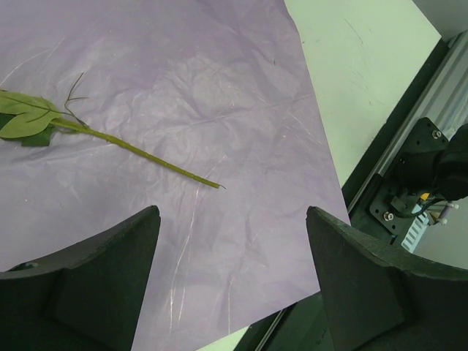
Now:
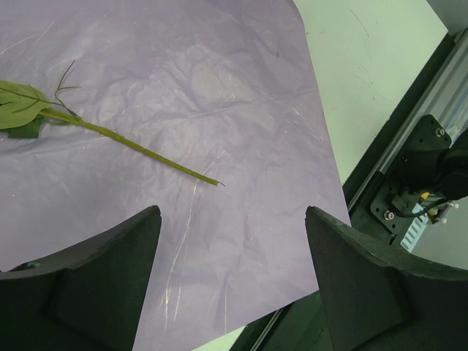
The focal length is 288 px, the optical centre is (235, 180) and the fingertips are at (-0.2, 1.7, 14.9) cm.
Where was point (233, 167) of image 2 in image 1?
[234, 171]
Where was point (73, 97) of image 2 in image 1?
[82, 107]
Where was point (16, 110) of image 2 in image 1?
[29, 119]
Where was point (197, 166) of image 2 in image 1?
[199, 171]
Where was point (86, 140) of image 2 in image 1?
[94, 147]
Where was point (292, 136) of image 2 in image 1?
[290, 140]
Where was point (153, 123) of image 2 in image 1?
[156, 130]
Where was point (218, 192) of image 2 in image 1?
[220, 195]
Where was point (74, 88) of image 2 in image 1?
[82, 98]
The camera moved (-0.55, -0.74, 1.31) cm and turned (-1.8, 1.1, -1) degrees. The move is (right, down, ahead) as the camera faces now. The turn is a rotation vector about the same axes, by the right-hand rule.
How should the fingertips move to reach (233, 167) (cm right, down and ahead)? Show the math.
Match in image 1: (234, 171)
Lens distortion: small
With the camera's turn undone = (234, 171) rotated by (1.8, -1.1, 1) degrees = (229, 162)
Shift in y = 162 - 167 = -5 px, too small to triangulate
Estimated depth ≈ 35.7 cm
Right of the camera = (x - centre x) * depth / focal length = (233 - 235) * 35.7 / 288 = -0.2 cm
Down from the camera = (y - centre y) * depth / focal length = (167 - 180) * 35.7 / 288 = -1.6 cm
From the fingertips = (right, down, depth) - fingertips = (-0.2, -1.6, 35.7) - (-0.2, 1.7, 14.9) = (0.0, -3.3, 20.8) cm
Between the fingers? no
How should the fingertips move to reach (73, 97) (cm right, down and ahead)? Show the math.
Match in image 1: (82, 107)
Lens distortion: small
With the camera's turn undone = (82, 107) rotated by (1.8, -1.1, 1) degrees = (75, 94)
Shift in y = 94 - 97 = -3 px, too small to triangulate
Estimated depth ≈ 29.9 cm
Right of the camera ≈ -17.1 cm
Down from the camera ≈ -8.7 cm
From the fingertips = (right, down, depth) - fingertips = (-17.1, -8.7, 29.9) - (-0.2, 1.7, 14.9) = (-16.9, -10.4, 15.0) cm
Between the fingers? no
